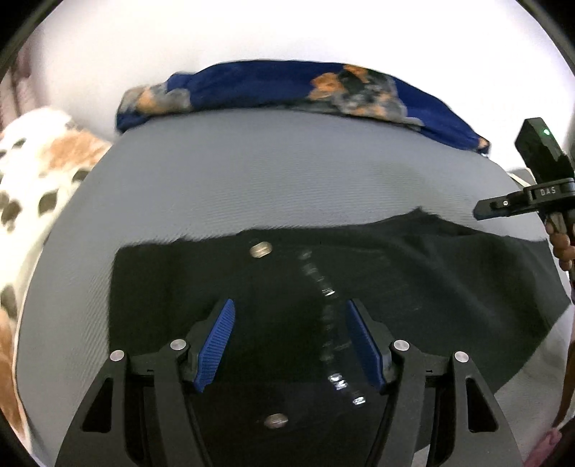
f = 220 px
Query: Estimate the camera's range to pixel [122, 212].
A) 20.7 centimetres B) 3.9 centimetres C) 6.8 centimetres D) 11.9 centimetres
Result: A) 20.7 centimetres
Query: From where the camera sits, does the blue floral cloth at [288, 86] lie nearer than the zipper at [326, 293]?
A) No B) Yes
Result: A) No
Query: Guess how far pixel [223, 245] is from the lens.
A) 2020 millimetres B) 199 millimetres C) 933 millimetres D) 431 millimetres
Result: B) 199 millimetres
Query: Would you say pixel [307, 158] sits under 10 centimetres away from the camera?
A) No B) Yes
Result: A) No
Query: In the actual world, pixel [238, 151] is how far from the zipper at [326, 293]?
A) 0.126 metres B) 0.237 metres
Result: B) 0.237 metres
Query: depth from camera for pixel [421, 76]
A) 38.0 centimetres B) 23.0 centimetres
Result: A) 38.0 centimetres
